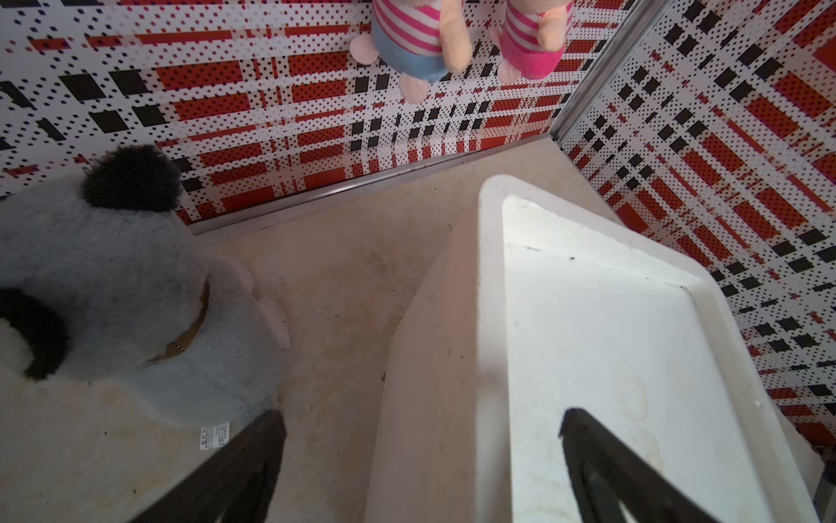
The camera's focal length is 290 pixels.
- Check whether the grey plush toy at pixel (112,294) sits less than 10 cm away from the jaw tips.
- No.
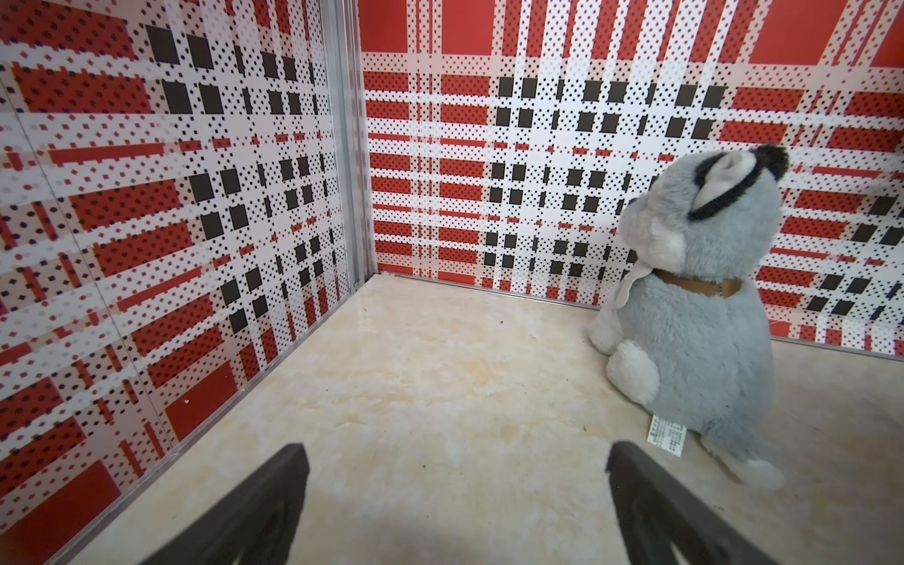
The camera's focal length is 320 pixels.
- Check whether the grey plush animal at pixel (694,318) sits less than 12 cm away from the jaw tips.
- No.
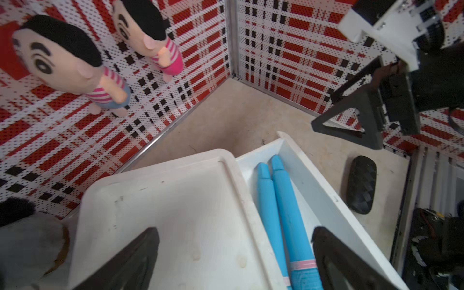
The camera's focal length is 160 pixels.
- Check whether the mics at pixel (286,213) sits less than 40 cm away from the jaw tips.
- Yes.
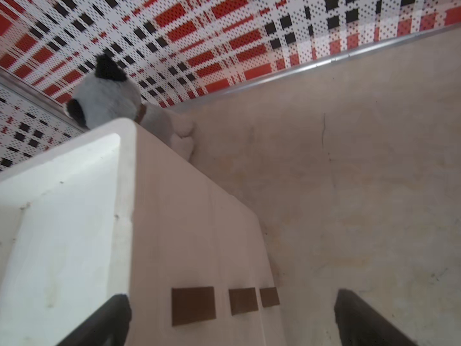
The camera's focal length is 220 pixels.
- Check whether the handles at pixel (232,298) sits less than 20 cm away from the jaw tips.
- Yes.
